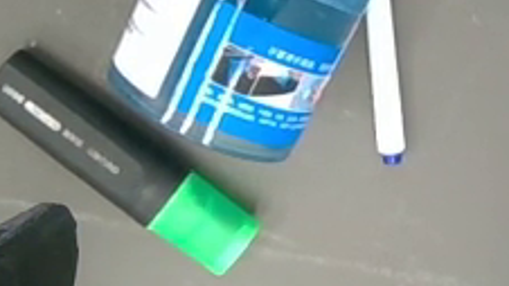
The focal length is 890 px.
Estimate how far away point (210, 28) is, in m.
0.250
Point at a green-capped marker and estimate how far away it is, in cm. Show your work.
Pixel: (70, 122)
Edges: (0, 68), (241, 253)
Span in the image = sqrt((241 - 0)^2 + (253 - 68)^2) = 304 px
Physical span ≈ 10.6 cm
Depth = focal length * physical span / span in the image = 890 * 10.6 / 304 = 31.0 cm
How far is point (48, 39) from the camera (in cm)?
31.1
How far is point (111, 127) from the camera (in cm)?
30.9
